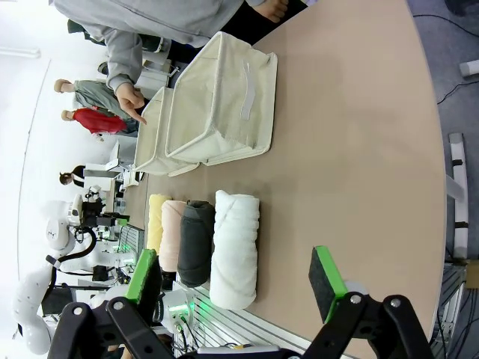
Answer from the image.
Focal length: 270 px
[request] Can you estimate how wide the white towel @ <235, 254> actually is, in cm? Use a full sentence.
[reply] The white towel @ <235, 254> measures 7.4 cm across.
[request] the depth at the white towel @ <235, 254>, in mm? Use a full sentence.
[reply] The white towel @ <235, 254> is at a depth of 460 mm.
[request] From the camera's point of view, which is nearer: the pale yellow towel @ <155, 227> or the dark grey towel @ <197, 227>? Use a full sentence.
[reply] Weighing the pale yellow towel @ <155, 227> against the dark grey towel @ <197, 227> for camera distance, the nearer is the dark grey towel.
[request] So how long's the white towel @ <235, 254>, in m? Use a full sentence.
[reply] A ruler laid along the white towel @ <235, 254> would read about 0.209 m.
